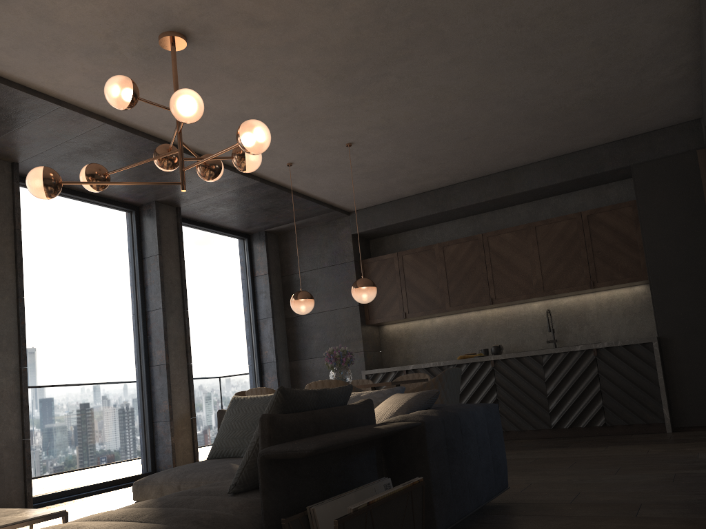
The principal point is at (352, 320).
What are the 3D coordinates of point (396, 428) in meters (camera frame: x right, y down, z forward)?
(0.18, 0.44, 2.49)

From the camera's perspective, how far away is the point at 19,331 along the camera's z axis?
5.16 metres

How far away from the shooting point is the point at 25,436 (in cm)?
506

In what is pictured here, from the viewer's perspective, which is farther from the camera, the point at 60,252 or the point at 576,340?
the point at 576,340

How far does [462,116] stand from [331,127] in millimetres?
1179

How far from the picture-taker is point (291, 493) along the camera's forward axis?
2.17 metres

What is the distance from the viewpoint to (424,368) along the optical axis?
23.9 ft

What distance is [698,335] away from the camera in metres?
5.95

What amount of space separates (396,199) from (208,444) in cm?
380

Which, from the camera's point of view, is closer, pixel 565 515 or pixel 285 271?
pixel 565 515

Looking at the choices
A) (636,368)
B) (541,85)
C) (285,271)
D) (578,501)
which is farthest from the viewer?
(285,271)

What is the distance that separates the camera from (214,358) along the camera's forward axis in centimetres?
755

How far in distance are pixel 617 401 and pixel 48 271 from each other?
5.75 meters

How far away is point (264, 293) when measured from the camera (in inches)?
326

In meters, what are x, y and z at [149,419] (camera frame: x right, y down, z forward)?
(-2.18, 1.06, 6.51)

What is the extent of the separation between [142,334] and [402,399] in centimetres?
419

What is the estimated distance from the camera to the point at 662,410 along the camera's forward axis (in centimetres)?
602

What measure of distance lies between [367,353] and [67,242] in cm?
376

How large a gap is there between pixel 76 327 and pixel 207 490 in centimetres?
404

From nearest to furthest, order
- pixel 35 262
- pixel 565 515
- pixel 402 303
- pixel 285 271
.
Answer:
pixel 565 515 → pixel 35 262 → pixel 402 303 → pixel 285 271

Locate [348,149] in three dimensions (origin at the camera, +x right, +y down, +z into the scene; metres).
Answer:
(-0.04, -1.67, 5.93)

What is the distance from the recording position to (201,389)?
7.29m
